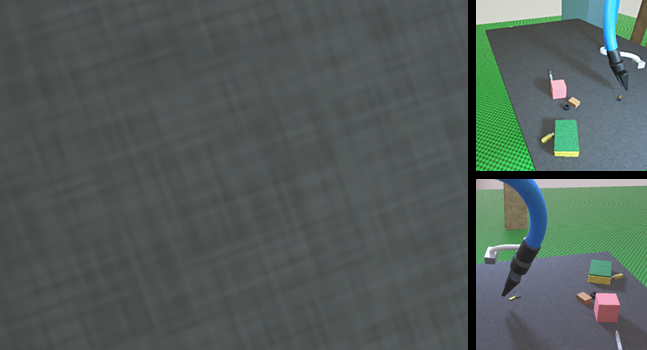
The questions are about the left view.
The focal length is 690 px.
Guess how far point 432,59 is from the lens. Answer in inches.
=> 5.9 in
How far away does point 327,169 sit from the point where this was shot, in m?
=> 0.145 m
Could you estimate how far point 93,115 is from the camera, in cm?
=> 14.1 cm
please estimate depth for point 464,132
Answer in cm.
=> 14.9 cm
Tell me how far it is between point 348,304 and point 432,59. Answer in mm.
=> 56 mm
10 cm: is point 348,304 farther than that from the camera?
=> Yes
